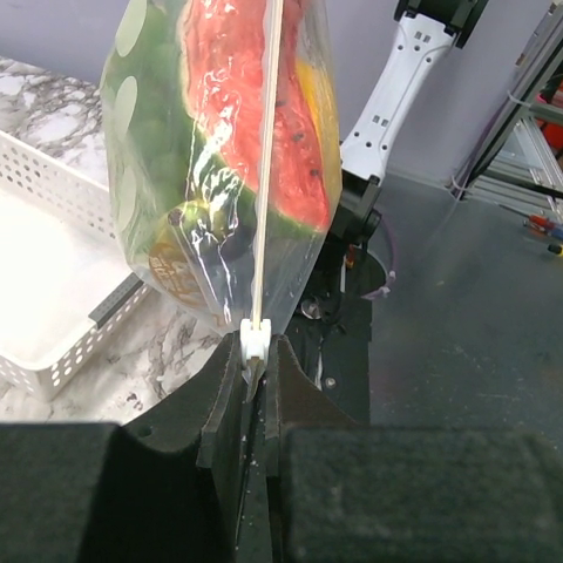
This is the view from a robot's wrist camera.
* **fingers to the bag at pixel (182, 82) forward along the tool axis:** 3.0in
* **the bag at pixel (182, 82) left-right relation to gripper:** Left
